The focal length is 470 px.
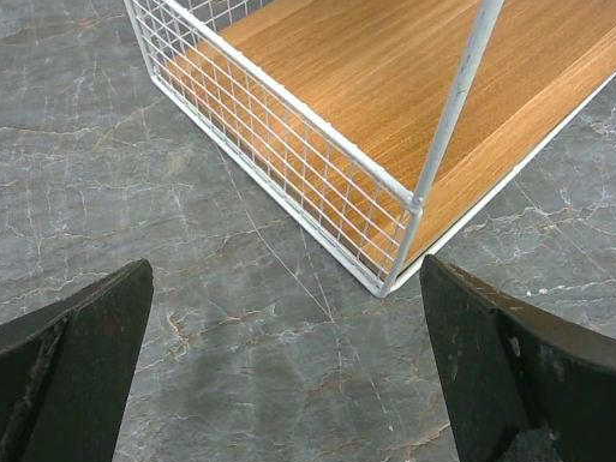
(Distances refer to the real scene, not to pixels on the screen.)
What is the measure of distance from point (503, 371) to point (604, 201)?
0.212 m

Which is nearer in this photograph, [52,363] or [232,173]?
[52,363]

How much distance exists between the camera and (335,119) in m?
0.261

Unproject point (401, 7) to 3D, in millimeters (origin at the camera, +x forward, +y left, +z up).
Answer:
(309, -62, 149)

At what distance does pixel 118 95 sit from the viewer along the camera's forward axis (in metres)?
0.286

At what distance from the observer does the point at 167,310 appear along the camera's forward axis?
0.221 meters

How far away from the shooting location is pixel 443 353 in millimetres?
127

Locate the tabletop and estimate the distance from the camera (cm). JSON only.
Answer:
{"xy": [45, 161], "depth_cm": 26.2}

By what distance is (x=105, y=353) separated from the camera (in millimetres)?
119

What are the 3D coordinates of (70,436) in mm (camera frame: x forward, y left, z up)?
(102, 52, -45)

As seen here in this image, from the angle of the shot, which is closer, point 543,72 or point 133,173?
point 133,173

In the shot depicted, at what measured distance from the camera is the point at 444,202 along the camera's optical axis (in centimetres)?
24.0

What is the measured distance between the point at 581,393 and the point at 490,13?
0.233 ft

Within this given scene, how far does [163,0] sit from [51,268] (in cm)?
14.0

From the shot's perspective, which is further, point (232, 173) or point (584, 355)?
point (232, 173)

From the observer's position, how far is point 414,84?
27.5cm

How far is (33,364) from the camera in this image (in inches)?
3.49

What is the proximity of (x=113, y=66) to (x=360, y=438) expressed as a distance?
264mm
